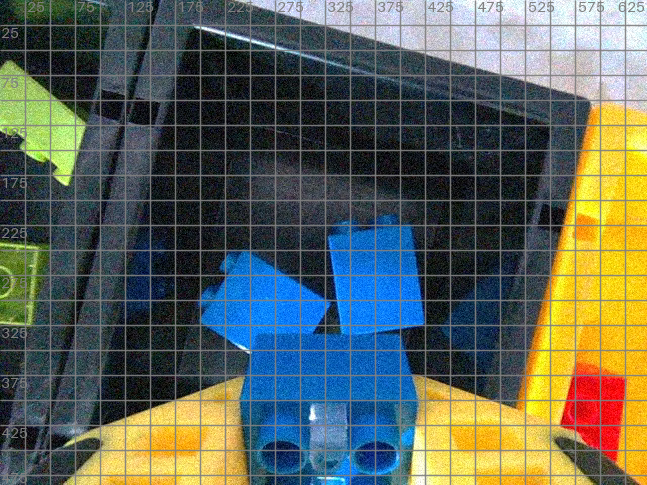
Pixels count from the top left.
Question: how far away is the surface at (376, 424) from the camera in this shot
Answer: Roughly 70 millimetres from the viewpoint.

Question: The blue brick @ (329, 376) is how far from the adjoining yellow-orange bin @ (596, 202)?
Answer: Roughly 88 millimetres.

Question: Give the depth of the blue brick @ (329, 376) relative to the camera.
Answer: 76 millimetres.

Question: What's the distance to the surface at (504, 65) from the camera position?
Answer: It's about 187 millimetres away.

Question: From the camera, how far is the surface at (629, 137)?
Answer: 107 millimetres from the camera.

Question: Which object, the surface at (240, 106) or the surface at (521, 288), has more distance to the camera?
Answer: It's the surface at (240, 106).

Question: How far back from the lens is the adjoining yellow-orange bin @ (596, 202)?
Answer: Maybe 107 millimetres.

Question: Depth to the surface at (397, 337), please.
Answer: Approximately 87 millimetres.

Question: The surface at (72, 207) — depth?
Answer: Somewhere near 103 millimetres.

